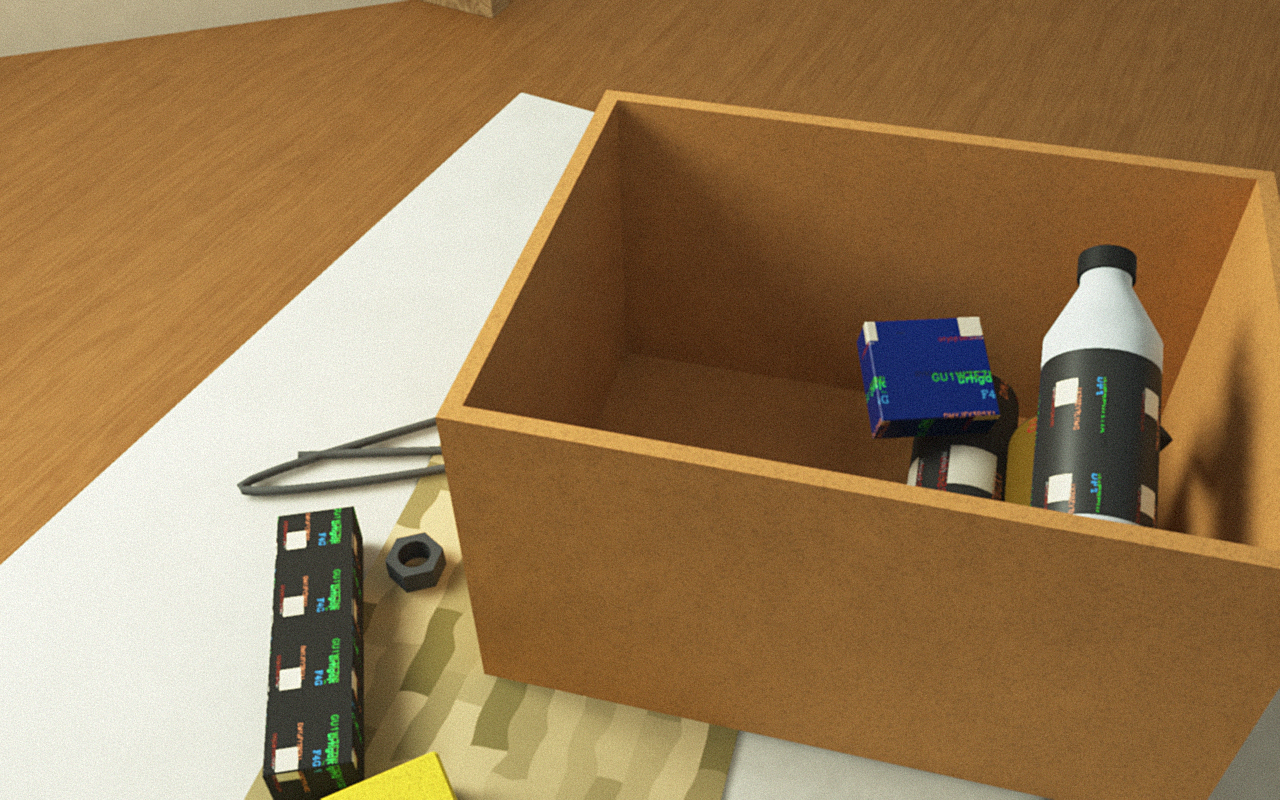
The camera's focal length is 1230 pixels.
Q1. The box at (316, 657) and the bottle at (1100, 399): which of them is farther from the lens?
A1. box

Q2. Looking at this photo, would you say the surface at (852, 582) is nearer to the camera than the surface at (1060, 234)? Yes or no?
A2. yes

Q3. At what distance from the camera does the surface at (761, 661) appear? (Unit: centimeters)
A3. 65.2

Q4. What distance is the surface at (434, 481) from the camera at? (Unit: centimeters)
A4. 84.5

